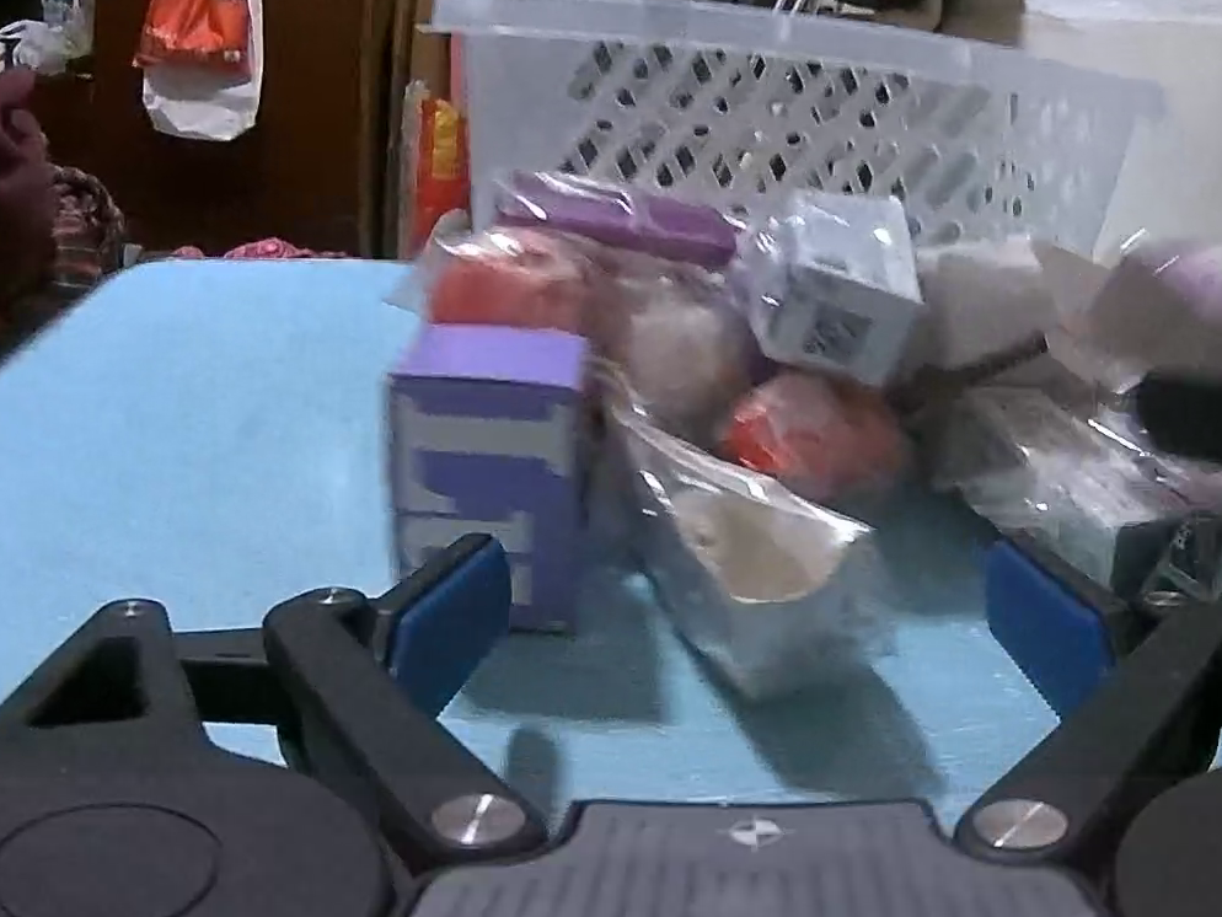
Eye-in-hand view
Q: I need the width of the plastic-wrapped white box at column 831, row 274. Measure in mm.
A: 41mm
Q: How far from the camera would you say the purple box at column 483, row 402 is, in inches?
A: 6.5in
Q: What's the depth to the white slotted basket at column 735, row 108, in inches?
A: 11.3in
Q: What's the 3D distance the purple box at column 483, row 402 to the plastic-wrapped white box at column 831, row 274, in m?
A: 0.087m
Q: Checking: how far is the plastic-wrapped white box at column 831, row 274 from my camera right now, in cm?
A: 21.1cm
